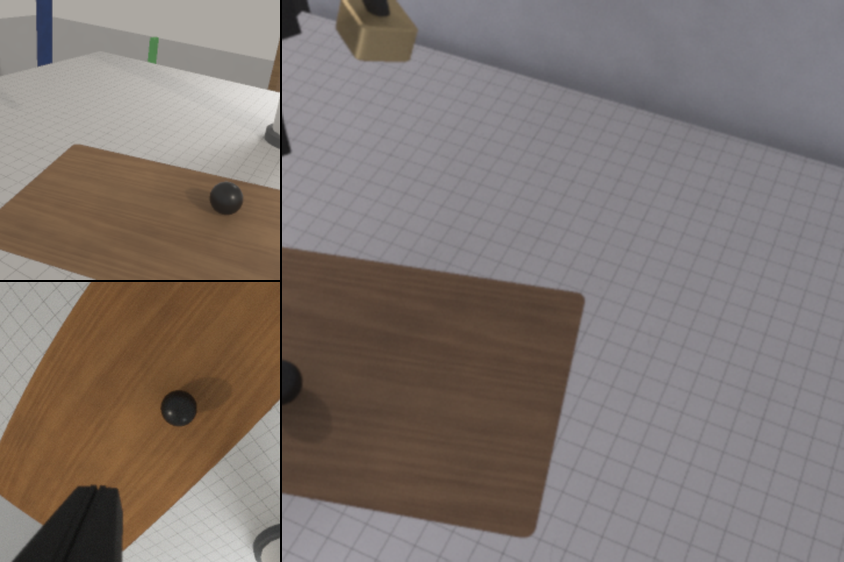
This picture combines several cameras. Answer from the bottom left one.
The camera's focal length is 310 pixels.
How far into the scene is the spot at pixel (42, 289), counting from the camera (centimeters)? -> Around 32.4 cm.
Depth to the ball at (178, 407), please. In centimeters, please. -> Around 31.6 cm.
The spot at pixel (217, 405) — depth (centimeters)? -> Around 34.8 cm.
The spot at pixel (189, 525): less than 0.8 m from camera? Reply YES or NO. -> YES.
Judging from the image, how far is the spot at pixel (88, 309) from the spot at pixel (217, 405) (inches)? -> Around 7.1 in.
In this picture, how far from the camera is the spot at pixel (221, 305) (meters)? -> Around 0.300 m.
